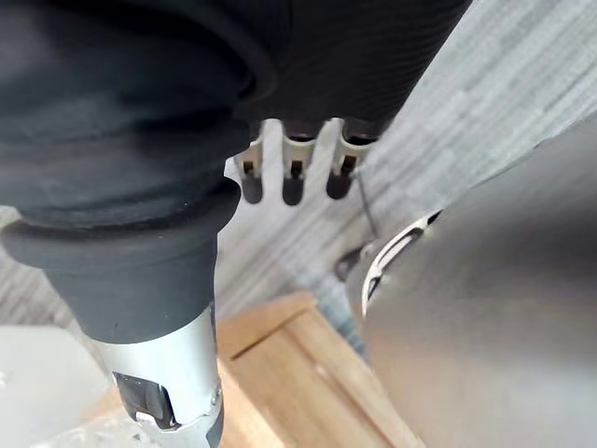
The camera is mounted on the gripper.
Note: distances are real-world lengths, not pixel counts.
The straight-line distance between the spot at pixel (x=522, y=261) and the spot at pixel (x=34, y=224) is 136 mm.
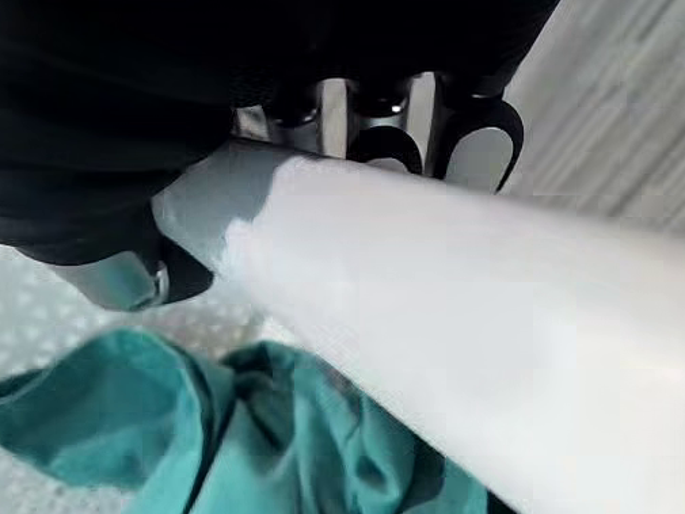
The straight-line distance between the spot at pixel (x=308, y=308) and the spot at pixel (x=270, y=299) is 10 mm.
